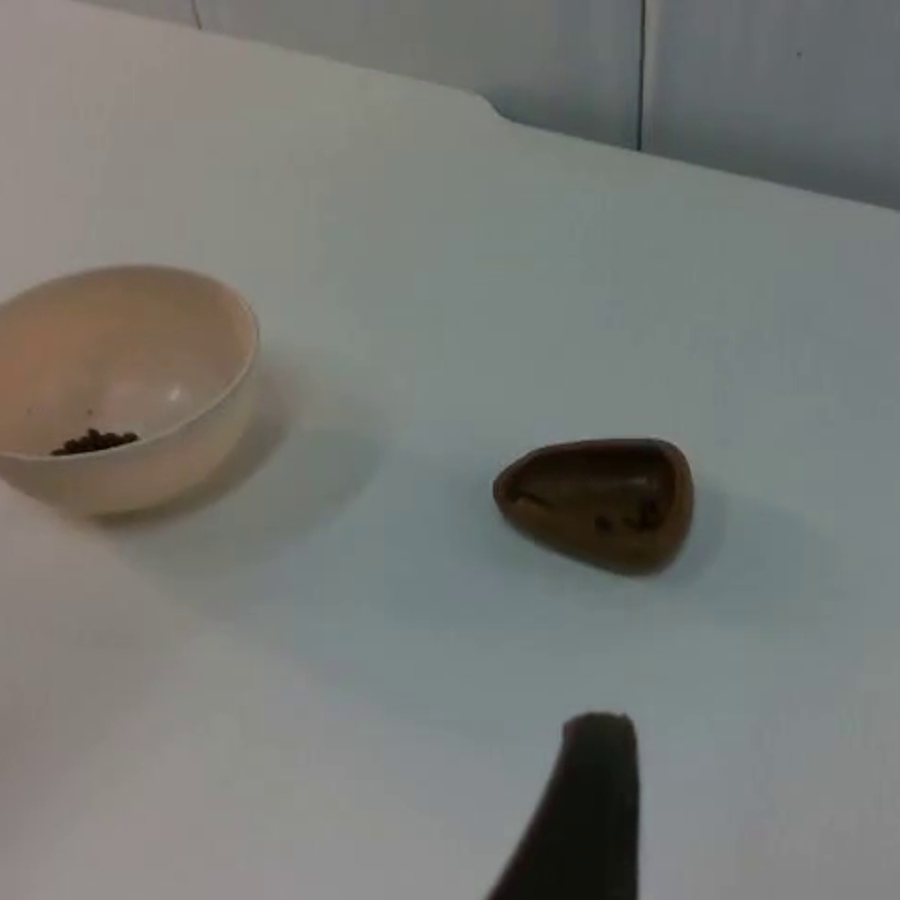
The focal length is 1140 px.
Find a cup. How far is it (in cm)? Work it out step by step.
Location: (597, 499)
Endpoints: (497, 507), (692, 507)
Size in pixels = 692 - 497 = 195 px
Actual size ≈ 9.2 cm
Distance = focal length × actual size / size in pixels = 1140 × 9.2 / 195 = 53.8 cm
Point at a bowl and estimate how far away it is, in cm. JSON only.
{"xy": [113, 385], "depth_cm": 61.0}
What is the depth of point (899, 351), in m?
0.644
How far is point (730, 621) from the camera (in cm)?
51.0
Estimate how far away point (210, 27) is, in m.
0.951
